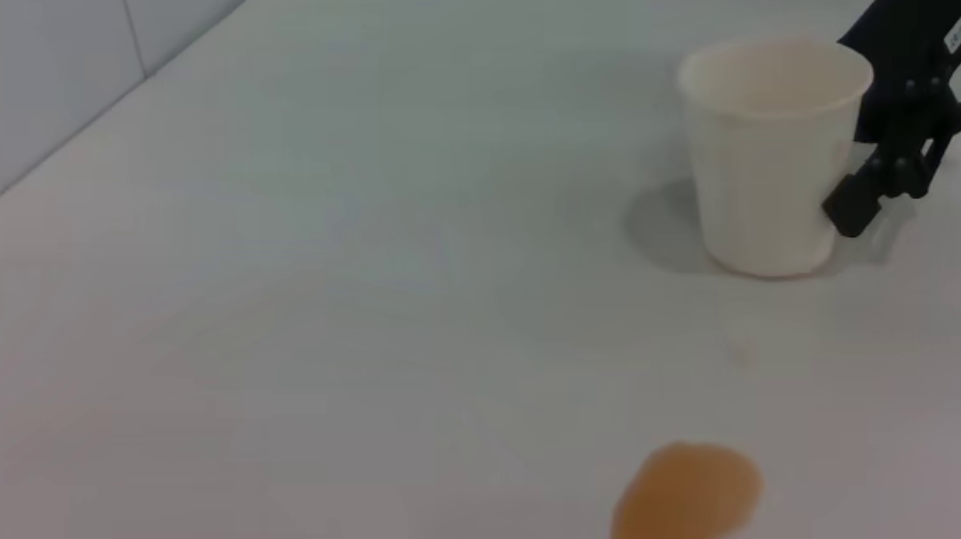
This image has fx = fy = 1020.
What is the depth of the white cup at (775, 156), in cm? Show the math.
Physical size: about 10.0 cm
Edge pixels: (775, 37), (775, 277)
Apparent size = 277 - 37 = 240 px
Depth = focal length * physical size / apparent size = 1020 * 10.0 / 240 = 42.5 cm
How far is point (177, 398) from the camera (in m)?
0.404
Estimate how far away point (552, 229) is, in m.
0.478
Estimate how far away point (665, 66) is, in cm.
60.9
